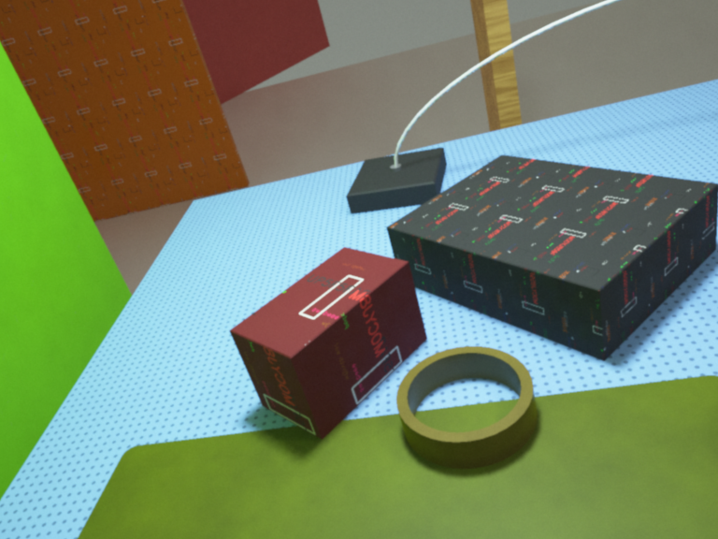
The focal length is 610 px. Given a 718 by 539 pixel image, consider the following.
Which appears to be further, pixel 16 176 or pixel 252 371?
pixel 16 176

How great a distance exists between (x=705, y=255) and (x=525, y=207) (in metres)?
0.148

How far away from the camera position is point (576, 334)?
43.8cm

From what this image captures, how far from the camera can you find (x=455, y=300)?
53.3 cm

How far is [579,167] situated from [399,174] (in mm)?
245

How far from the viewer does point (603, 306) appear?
16.09 inches

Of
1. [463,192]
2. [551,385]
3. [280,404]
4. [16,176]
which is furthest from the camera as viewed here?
[16,176]

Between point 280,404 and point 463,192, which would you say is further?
point 463,192

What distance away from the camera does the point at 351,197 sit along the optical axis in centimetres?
74.0

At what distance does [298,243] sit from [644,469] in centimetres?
46.3

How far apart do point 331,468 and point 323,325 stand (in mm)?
96

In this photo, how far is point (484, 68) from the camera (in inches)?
61.02

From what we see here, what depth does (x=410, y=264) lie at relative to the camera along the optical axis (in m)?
0.559

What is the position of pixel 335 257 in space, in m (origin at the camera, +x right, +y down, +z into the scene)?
(-0.020, -0.010, 0.499)

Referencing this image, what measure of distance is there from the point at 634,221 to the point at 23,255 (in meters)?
0.741

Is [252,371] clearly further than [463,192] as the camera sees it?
No

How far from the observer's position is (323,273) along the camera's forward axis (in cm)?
48.2

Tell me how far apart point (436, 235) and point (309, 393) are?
0.605 ft

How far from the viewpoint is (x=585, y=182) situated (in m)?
0.536

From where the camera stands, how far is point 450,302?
1.771 ft

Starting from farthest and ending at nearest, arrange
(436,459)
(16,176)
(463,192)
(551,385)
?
(16,176)
(463,192)
(551,385)
(436,459)

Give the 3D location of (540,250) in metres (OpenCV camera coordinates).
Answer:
(0.137, -0.014, 0.459)

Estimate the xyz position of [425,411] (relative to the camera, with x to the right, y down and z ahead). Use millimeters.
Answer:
(47, 101, 433)
